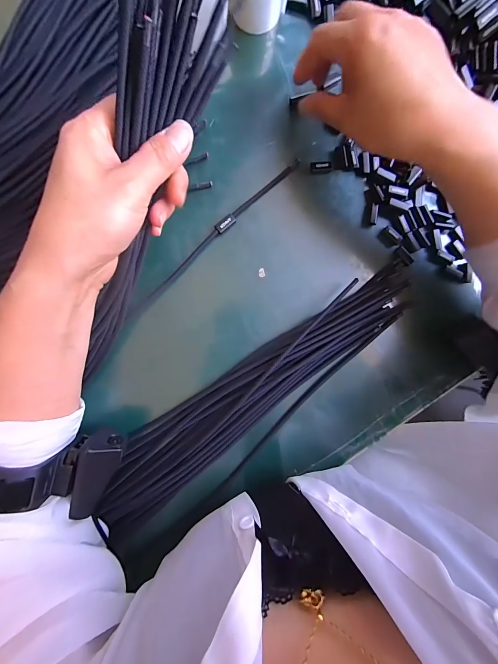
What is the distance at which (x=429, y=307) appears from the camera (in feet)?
0.990

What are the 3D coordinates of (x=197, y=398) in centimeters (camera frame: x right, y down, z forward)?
(-4.8, 6.3, 26.8)

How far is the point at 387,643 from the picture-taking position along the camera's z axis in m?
0.150

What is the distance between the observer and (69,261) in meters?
0.155

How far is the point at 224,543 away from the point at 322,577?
0.226 ft

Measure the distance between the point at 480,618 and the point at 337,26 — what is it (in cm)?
33.8

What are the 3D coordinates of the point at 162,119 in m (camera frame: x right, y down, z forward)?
(-0.052, -0.128, 0.172)

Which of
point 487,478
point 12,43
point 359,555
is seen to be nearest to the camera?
point 359,555

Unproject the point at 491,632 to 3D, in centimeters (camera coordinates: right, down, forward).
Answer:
(10.4, 12.9, 12.2)

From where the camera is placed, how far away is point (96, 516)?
0.804 feet

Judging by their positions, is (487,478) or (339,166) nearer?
(487,478)

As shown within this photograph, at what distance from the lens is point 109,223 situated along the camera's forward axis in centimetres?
15.8

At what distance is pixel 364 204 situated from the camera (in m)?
0.272

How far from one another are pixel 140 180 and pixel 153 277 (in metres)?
0.107

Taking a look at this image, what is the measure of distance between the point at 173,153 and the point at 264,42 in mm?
208

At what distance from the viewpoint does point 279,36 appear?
0.268 meters

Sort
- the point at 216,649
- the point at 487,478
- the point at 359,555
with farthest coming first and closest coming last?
the point at 487,478
the point at 359,555
the point at 216,649

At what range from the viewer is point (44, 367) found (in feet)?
0.588

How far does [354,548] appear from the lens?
0.178m

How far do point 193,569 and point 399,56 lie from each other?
0.358 m

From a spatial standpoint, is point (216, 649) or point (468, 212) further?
point (468, 212)

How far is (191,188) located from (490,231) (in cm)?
23.9

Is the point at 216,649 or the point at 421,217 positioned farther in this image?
the point at 421,217
